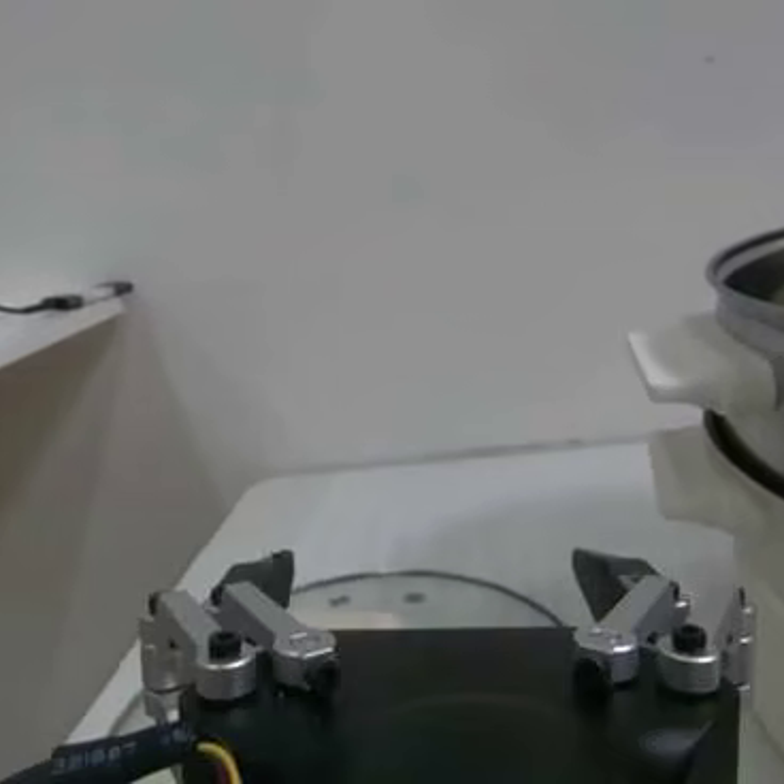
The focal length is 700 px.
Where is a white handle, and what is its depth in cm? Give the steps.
Location: (701, 371)
Edge pixels: (640, 371), (765, 359)
Span in pixels = √((765 - 640)² + (371 - 359)²) = 126 px
True span ≈ 4.7 cm
Distance = focal length × true span / span in pixels = 700 × 4.7 / 126 = 26.1 cm
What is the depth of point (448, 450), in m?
0.705
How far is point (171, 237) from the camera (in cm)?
68.0
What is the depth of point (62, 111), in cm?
65.8
